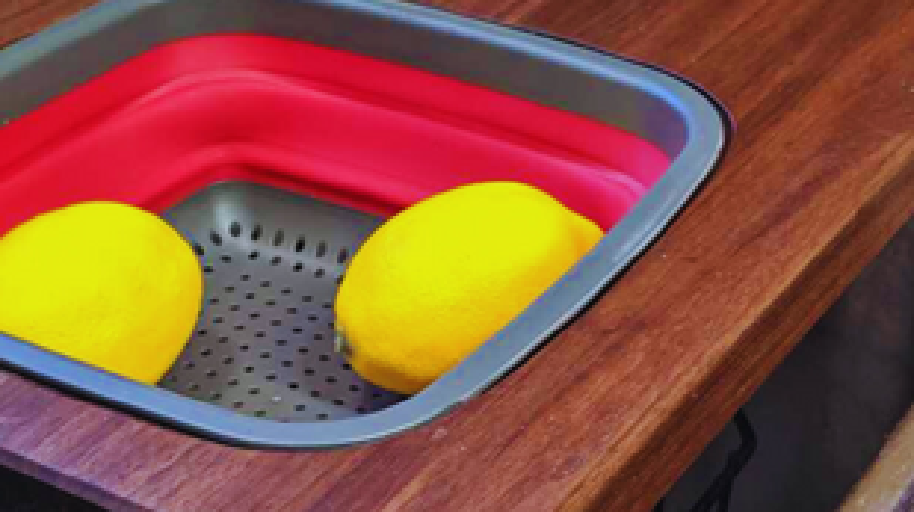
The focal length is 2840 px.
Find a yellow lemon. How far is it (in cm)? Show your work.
Position in the image: (451, 276)
Edge pixels: (341, 353), (563, 205)
Span in pixels = √((563 − 341)² + (353 − 205)²) = 267 px
Real span ≈ 7.5 cm
Distance = focal length × real span / span in pixels = 2840 × 7.5 / 267 = 79.8 cm
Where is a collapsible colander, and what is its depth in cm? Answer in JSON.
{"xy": [249, 182], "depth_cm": 90.8}
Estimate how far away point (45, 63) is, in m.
0.865
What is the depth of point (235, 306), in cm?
87.5
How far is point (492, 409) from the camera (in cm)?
72.3
